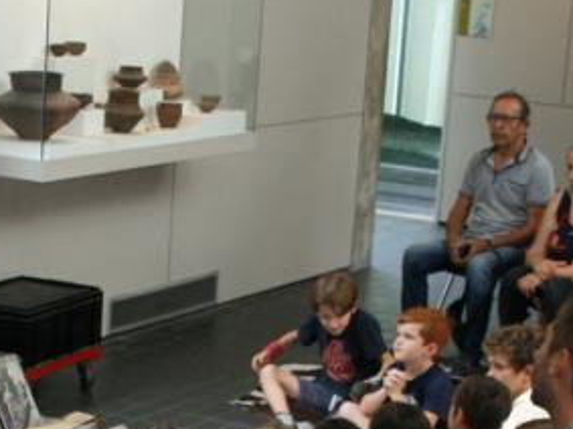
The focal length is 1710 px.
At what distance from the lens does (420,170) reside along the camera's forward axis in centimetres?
1569

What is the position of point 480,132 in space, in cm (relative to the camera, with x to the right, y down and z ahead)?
(147, -63, 1337)

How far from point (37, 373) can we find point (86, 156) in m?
1.14

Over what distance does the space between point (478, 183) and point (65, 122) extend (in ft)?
7.72

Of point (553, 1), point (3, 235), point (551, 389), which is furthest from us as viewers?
point (553, 1)

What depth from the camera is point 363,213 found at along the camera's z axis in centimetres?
1170

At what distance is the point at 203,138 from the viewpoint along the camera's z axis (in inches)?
365

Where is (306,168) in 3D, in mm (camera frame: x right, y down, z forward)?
(124, -289, 10953)

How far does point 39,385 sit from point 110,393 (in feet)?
1.14

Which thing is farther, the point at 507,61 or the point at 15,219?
the point at 507,61

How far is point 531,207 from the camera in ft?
30.2

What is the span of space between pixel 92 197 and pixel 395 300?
259 cm

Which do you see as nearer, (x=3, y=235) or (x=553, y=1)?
(x=3, y=235)

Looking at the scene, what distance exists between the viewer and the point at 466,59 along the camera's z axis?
13.5 m

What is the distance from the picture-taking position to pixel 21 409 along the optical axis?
292 inches

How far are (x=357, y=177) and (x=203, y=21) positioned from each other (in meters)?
2.48

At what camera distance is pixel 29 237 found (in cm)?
854

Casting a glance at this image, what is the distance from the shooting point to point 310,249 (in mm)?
11171

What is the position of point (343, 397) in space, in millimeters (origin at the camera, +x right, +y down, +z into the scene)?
(239, 786, 7440)

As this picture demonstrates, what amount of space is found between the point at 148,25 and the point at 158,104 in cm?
42

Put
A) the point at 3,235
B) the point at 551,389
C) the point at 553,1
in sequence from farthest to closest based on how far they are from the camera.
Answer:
the point at 553,1
the point at 3,235
the point at 551,389

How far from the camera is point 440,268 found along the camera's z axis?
30.7 feet

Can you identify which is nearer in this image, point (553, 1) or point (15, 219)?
point (15, 219)
